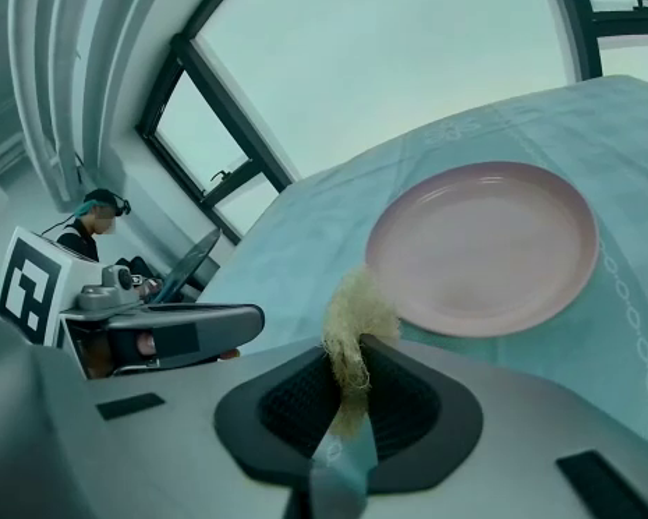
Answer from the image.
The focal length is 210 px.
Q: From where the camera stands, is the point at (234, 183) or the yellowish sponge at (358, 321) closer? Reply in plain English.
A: The yellowish sponge at (358, 321), by the look of it.
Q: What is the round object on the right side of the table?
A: A pink plate
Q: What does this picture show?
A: A gripper holds a pale yellowish, fibrous item beside a pink plate on a light blue-green tablecloth.
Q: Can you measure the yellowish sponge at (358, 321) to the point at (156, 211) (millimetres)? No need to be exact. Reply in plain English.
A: The distance is about 1962 mm.
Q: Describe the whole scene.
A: A gripper in the foreground holds a pale, stringy item near a pink plate on a cloth-covered table. Another device with a black and white square marker is at the left, and a person wearing a dark cap sits behind it. Large dark-framed windows and pale curtains are in the background.
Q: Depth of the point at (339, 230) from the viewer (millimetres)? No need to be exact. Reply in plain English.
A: I'd say 394 mm.
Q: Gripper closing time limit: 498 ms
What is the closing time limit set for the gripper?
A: 498 ms
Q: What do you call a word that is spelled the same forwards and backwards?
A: It is called a palindrome.
